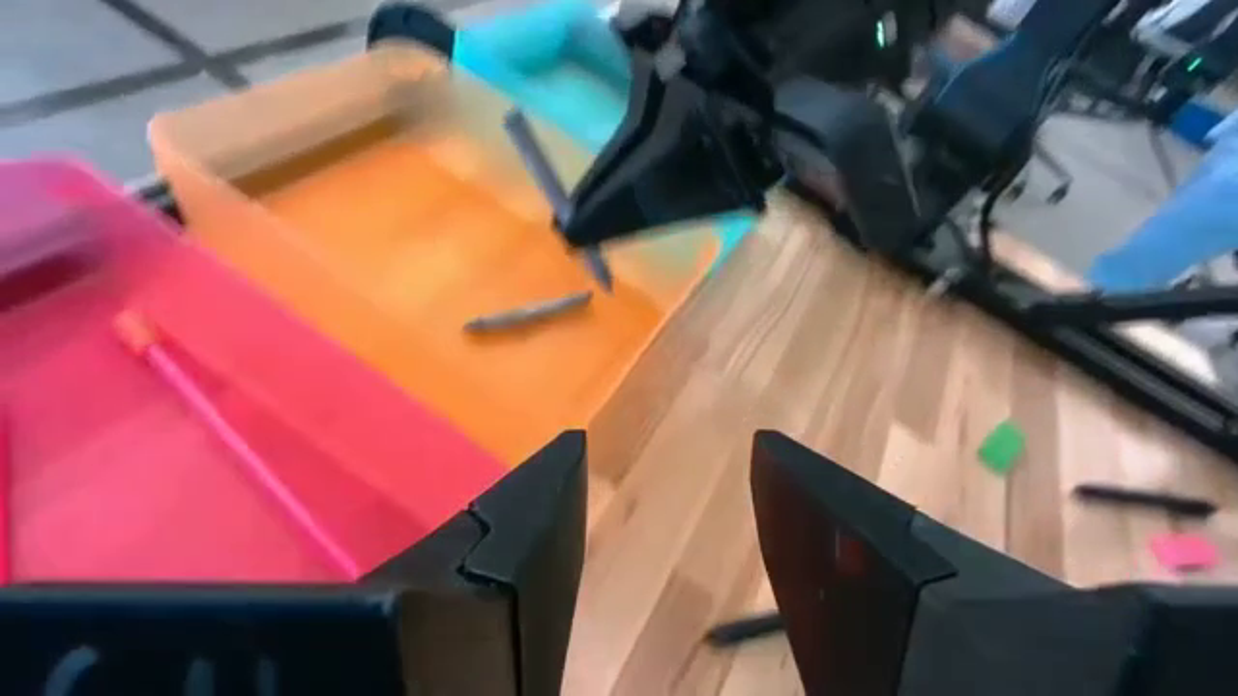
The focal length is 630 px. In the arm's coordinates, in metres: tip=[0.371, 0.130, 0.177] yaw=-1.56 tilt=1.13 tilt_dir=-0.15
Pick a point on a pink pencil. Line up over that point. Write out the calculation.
Pink pencil: pixel (136, 331)
Where the gripper would land: below the image
Error right in the image ≈ -0.190 m
Error up in the image ≈ 0.142 m
Image right, in the arm's axes = (cos(yaw), sin(yaw)) = (cos(-1.56), sin(-1.56)) = (0.011, -1.000)
Image up, in the arm's axes = (-sin(yaw), cos(yaw)) = (1.000, 0.011)
Move = error right · image right + error up · image up = -0.190 · (0.011, -1.000) + 0.142 · (1.000, 0.011) = (0.140, 0.192) m
New position = tip + move = (0.371, 0.130) + (0.140, 0.192) = (0.511, 0.322) m
Distance to move = √(0.140² + 0.192²) = 0.238 m
Lined up to begin with (within 0.02 m)? 0.238 ≥ 0.02, so no
